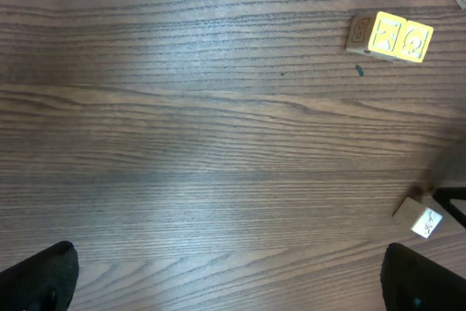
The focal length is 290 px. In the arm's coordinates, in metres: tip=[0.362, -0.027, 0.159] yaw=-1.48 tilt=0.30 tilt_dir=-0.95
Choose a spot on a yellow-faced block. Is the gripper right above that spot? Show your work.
Yellow-faced block: pixel (415, 33)
Spot straight below the gripper: (174, 136)
Error right in the image ≈ 0.201 m
Error up in the image ≈ 0.086 m
Image right, in the arm's axes = (cos(yaw), sin(yaw)) = (cos(-1.48), sin(-1.48)) = (0.091, -0.996)
Image up, in the arm's axes = (-sin(yaw), cos(yaw)) = (0.996, 0.091)
Move = error right * image right + error up * image up = 0.201 * (0.091, -0.996) + 0.086 * (0.996, 0.091) = (0.104, -0.192) m
Goal = tip + move = (0.362, -0.027) + (0.104, -0.192) = (0.466, -0.219) m
Length of the move = sqrt(0.104^2 + (-0.192)^2) = 0.218 m
Lined up (within 0.02 m)? 0.218 >= 0.02, so no
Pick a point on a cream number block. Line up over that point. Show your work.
Cream number block: pixel (391, 38)
Spot straight below the gripper: (174, 136)
Error right in the image ≈ 0.177 m
Error up in the image ≈ 0.082 m
Image right, in the arm's axes = (cos(yaw), sin(yaw)) = (cos(-1.48), sin(-1.48)) = (0.091, -0.996)
Image up, in the arm's axes = (-sin(yaw), cos(yaw)) = (0.996, 0.091)
Move = error right * image right + error up * image up = 0.177 * (0.091, -0.996) + 0.082 * (0.996, 0.091) = (0.098, -0.169) m
Goal = tip + move = (0.362, -0.027) + (0.098, -0.169) = (0.460, -0.196) m
Length of the move = sqrt(0.098^2 + (-0.169)^2) = 0.195 m
Lined up before the move (within 0.02 m)? 0.195 >= 0.02, so no
